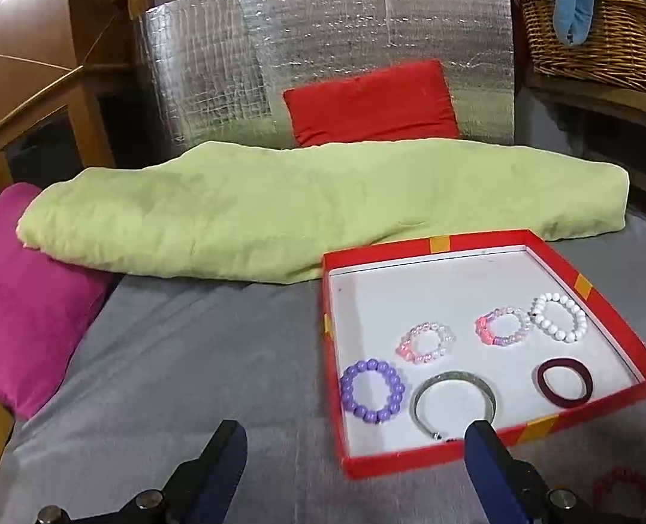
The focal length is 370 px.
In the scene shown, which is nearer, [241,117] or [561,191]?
[561,191]

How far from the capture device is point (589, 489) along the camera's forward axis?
15.9 cm

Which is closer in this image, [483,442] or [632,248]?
[483,442]

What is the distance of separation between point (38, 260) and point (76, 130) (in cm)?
49.1

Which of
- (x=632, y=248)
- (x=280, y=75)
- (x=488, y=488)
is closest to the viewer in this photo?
(x=488, y=488)

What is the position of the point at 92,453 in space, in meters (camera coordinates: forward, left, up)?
(0.259, 0.221, -0.163)

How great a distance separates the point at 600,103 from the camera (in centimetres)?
58.3

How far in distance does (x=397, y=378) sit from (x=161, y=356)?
0.821 feet

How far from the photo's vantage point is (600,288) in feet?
1.128

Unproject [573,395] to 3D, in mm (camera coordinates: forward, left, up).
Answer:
(224, -196, -97)

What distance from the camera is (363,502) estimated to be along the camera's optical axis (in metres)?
0.198

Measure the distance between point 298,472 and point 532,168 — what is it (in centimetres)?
49.3

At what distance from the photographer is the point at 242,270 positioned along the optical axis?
0.430 metres

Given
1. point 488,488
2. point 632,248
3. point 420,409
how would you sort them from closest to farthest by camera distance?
point 488,488
point 420,409
point 632,248

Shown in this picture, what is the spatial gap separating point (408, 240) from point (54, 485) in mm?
467

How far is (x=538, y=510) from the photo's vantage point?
0.057 metres

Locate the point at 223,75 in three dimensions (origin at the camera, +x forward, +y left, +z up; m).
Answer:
(0.883, 0.270, 0.513)

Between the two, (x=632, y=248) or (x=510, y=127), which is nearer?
(x=632, y=248)

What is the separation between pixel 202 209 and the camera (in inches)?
17.09

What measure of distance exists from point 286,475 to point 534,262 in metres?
0.367

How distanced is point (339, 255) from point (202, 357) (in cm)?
19.1

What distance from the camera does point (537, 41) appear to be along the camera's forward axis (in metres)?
0.636

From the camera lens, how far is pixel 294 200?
449 millimetres
